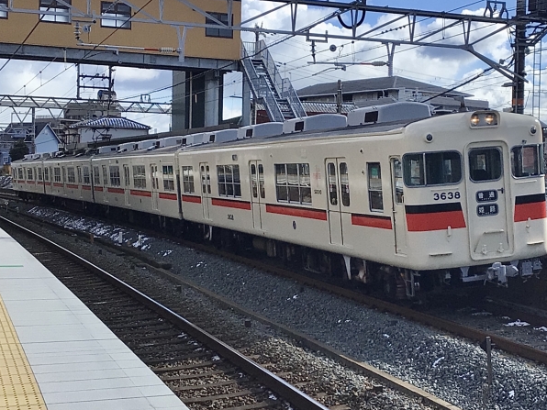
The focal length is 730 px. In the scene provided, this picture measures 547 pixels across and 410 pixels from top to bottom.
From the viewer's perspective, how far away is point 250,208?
1458 cm

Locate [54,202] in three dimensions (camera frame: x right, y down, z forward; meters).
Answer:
(-11.26, -0.14, 37.57)

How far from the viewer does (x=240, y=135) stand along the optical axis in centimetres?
1652

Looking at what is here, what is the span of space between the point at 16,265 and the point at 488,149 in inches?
367

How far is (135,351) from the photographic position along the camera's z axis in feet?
27.9

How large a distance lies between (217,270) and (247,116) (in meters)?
15.4

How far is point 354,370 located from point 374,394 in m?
0.83

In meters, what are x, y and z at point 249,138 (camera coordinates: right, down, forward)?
(-0.51, -1.37, 15.13)

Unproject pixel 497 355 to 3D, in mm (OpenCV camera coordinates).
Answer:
(2404, 1612, 7785)

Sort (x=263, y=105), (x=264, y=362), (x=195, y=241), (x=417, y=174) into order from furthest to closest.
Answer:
(x=263, y=105) > (x=195, y=241) > (x=417, y=174) > (x=264, y=362)

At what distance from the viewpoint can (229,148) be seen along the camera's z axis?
15.4 meters

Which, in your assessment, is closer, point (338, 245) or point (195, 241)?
point (338, 245)

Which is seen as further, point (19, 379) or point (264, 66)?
point (264, 66)

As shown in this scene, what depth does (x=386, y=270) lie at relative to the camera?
10614 mm

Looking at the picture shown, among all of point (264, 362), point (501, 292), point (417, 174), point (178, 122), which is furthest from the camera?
point (178, 122)

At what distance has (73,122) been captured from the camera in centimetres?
4995

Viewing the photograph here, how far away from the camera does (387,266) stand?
417 inches

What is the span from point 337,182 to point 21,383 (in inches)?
239

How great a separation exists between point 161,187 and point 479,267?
12.0 metres

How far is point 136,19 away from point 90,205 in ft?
56.4

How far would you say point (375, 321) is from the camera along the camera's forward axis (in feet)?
31.7

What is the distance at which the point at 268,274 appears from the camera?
533 inches

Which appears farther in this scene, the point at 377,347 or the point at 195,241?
the point at 195,241
